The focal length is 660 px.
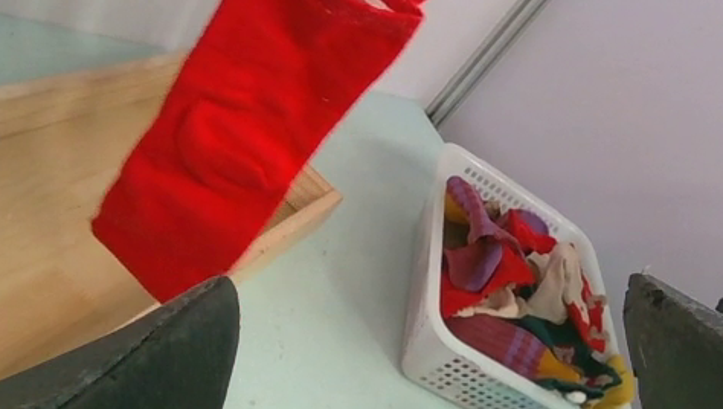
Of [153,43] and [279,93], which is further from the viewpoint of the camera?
[153,43]

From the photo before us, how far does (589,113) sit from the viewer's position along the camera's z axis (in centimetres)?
95.6

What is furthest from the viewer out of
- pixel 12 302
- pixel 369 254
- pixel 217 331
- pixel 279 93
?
pixel 369 254

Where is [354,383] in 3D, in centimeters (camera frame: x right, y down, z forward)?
(-0.5, 16.9, 62.1)

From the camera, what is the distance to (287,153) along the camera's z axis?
0.327 m

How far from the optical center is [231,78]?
310 mm

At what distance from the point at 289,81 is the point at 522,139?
78.9 cm

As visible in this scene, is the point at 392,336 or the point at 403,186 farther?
the point at 403,186

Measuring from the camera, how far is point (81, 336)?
0.502 metres

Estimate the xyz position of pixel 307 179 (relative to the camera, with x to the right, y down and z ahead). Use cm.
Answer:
(-5.6, -2.7, 72.1)

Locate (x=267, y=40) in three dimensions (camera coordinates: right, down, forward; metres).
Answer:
(-0.040, -0.073, 0.298)

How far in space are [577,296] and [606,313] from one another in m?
0.061

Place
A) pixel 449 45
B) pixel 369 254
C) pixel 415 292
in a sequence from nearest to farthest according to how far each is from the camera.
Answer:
pixel 415 292
pixel 369 254
pixel 449 45

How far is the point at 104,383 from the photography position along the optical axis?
0.308 ft

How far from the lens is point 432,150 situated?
1028 mm

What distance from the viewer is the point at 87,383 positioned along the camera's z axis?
91 mm

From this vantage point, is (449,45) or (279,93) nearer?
(279,93)

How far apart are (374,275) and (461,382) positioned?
0.554 feet

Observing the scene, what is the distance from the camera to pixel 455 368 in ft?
1.989

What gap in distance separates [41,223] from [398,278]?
37.3cm

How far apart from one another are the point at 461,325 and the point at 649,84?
1.597ft

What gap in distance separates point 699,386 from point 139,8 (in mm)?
759

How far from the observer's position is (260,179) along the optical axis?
1.076 ft
